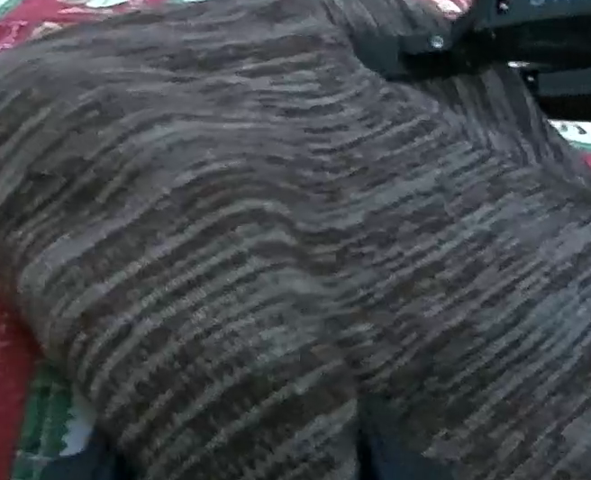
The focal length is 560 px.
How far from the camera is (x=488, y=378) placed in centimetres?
12.9

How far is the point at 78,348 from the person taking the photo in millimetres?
103

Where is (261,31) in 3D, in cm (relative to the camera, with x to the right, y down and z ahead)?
(-1.1, -7.6, 19.0)

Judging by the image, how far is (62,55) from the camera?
15.3 cm

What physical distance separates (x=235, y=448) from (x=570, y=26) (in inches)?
5.55

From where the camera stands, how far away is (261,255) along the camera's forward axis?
0.380 ft

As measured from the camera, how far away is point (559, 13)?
133 mm

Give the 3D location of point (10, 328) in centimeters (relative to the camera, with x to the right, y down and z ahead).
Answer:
(-7.8, 2.4, 13.5)

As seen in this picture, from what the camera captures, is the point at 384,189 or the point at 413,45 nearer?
the point at 384,189

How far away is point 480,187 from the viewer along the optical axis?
6.61 inches

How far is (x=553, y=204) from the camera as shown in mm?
168

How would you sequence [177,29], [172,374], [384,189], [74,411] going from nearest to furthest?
[172,374]
[74,411]
[384,189]
[177,29]

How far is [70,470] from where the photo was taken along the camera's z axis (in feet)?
0.280

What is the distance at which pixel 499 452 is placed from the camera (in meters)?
0.119

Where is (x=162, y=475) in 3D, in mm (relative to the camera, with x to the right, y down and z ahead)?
(-24, 43, 92)

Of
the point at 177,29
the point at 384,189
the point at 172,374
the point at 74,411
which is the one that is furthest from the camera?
the point at 177,29

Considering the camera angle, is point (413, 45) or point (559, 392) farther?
point (413, 45)

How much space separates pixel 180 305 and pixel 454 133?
0.122 m

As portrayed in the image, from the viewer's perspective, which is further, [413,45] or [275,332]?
[413,45]

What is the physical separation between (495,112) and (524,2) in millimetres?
58

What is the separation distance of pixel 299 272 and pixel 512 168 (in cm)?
9.8

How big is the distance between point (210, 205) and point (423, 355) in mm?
61

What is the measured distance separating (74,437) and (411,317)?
0.286 feet
